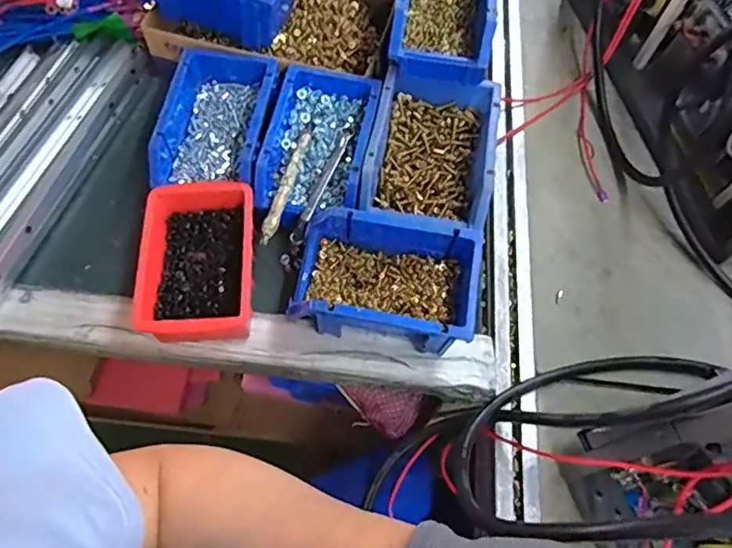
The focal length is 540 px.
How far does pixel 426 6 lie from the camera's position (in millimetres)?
601

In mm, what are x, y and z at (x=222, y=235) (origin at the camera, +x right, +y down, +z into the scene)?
(-141, -38, 530)

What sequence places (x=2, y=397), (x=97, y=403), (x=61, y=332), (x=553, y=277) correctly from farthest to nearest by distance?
(x=97, y=403)
(x=553, y=277)
(x=61, y=332)
(x=2, y=397)

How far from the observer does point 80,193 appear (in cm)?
55.8

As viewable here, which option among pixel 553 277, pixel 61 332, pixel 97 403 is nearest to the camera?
pixel 61 332

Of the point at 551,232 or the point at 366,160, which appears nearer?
the point at 366,160

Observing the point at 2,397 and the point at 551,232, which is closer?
the point at 2,397

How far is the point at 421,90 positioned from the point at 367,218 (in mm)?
175

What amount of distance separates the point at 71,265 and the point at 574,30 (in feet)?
2.31

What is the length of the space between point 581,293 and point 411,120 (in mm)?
258

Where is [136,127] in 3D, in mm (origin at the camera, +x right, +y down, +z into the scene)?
(-263, -168, 614)

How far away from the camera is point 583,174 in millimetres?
644

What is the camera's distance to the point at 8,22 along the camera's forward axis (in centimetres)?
62.6

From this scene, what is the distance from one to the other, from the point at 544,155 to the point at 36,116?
1.881 feet

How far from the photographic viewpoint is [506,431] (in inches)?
19.94

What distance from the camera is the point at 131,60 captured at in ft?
1.99

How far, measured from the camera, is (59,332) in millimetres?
491

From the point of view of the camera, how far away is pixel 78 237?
1.766ft

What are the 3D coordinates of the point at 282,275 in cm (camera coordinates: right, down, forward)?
(-8.3, 0.1, 54.3)

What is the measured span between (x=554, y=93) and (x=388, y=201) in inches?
11.98

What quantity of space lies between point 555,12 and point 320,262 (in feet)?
1.76

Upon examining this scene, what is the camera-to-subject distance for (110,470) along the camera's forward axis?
0.30m

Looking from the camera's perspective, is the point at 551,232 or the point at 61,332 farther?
the point at 551,232
